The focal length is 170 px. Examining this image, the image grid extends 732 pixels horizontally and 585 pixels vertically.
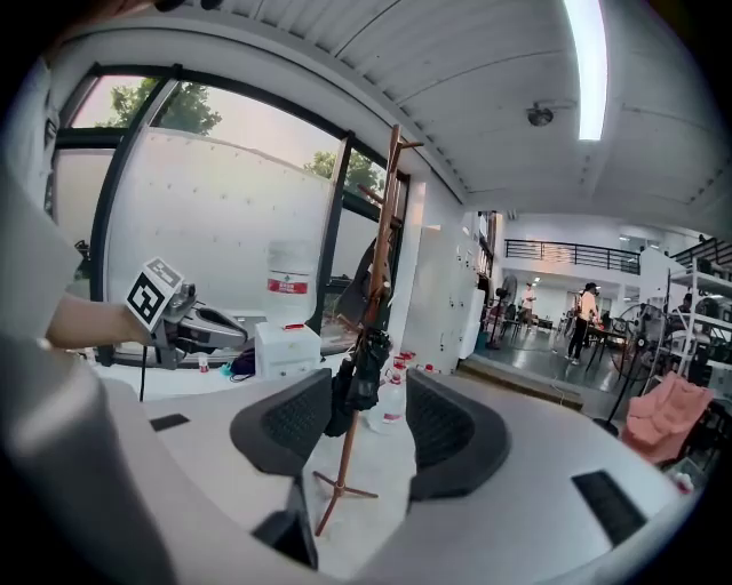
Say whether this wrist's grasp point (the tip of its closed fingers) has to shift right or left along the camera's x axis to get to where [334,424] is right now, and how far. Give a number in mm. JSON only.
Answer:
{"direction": "left", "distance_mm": 93}

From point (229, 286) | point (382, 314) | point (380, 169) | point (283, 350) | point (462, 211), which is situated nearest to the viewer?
point (382, 314)

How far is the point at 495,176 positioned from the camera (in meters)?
1.805

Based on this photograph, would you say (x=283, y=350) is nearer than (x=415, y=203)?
Yes

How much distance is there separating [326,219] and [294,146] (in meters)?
0.702

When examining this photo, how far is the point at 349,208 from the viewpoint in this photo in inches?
60.89

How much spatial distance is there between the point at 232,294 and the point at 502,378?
10.008 ft

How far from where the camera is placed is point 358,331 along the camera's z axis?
0.479 m

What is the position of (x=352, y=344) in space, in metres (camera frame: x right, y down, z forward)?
(-0.158, 0.634, 1.911)

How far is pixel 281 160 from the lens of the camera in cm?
109.7

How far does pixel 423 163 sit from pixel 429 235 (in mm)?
922

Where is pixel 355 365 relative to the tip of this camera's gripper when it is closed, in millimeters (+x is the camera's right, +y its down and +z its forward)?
(-26, 165, 363)

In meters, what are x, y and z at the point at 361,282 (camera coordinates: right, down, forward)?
(-0.016, -0.021, 0.582)

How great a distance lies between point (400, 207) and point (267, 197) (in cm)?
147.4

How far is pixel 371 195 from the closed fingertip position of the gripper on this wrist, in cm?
48.0

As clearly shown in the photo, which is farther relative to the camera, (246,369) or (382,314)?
(246,369)

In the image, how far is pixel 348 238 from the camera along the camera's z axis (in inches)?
65.37

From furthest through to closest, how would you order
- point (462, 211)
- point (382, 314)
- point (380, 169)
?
point (462, 211) → point (380, 169) → point (382, 314)

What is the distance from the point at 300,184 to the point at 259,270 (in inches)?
29.96

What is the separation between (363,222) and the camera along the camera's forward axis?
1.715m

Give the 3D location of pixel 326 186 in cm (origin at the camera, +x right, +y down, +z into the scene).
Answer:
(-35.6, -90.7, 138.2)

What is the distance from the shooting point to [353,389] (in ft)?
1.360

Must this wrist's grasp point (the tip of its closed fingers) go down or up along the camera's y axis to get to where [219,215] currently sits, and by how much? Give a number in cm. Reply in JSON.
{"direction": "up", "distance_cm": 55.4}

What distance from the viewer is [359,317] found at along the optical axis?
561 millimetres

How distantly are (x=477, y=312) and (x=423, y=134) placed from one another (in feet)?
7.733

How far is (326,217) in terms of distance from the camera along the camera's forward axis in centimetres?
141.4

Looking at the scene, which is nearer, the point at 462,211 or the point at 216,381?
the point at 216,381
